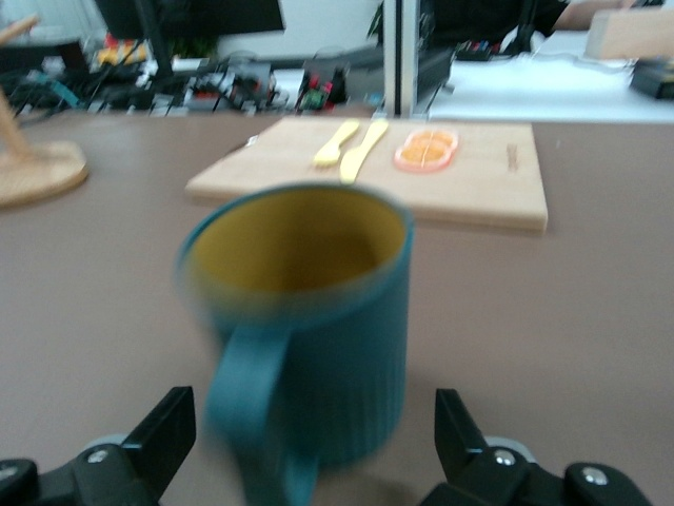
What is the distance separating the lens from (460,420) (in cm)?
12.6

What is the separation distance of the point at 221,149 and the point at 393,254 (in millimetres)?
445

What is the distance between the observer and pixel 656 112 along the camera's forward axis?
574mm

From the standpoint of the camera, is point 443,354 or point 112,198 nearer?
point 443,354

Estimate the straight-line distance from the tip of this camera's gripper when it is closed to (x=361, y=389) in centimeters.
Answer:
2.9

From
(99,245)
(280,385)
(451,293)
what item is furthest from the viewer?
(99,245)

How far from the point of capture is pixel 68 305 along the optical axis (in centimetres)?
28.0

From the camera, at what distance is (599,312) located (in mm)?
241

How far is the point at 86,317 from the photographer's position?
0.877 feet

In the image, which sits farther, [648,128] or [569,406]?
[648,128]

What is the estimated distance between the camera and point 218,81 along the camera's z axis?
82.6 cm

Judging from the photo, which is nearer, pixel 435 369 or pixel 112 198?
pixel 435 369

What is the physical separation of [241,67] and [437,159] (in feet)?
2.106

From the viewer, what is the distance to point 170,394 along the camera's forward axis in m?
0.141

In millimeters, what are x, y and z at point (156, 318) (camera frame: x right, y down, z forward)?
(-118, 39, 261)

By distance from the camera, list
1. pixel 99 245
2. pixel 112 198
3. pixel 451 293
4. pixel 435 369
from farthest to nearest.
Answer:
1. pixel 112 198
2. pixel 99 245
3. pixel 451 293
4. pixel 435 369

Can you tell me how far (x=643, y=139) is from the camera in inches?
18.58

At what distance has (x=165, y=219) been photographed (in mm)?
379

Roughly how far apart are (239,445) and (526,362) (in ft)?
0.532

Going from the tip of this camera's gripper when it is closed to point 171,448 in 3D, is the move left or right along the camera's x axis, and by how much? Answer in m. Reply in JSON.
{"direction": "left", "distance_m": 0.044}

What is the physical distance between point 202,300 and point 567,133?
526 mm

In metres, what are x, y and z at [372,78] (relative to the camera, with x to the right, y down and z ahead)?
(0.054, -0.302, 0.688)

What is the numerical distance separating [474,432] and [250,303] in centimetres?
9.6

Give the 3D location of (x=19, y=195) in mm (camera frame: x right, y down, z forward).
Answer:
(-340, -66, 428)

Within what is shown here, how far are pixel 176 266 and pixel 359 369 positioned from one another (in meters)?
0.217

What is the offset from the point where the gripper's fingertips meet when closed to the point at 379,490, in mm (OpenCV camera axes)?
(26, 33, 1)

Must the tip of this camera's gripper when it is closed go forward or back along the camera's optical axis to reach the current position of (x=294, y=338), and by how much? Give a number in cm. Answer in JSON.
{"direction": "back", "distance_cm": 4.0}
